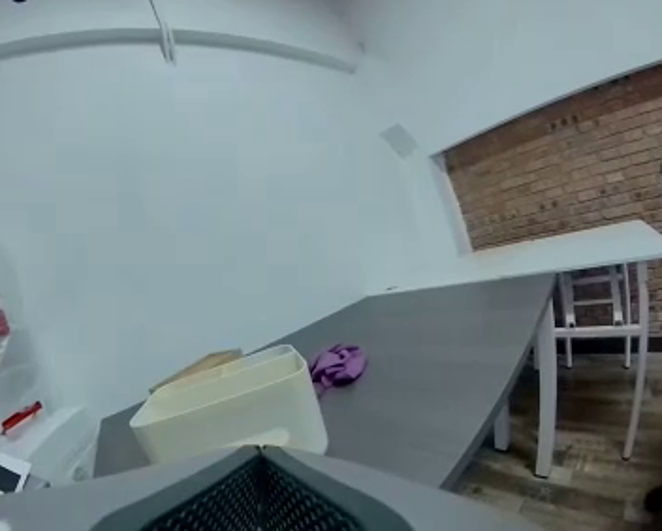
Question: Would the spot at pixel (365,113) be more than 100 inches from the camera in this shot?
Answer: No

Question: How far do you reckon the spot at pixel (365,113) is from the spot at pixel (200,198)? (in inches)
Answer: Roughly 49.6 inches.

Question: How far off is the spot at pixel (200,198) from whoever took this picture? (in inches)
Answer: Estimated at 36.1 inches.

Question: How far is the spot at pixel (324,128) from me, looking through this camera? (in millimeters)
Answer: 1432 millimeters or so.

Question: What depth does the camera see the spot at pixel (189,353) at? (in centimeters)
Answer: Maybe 77.7 centimeters.

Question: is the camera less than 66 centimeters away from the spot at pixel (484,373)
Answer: Yes

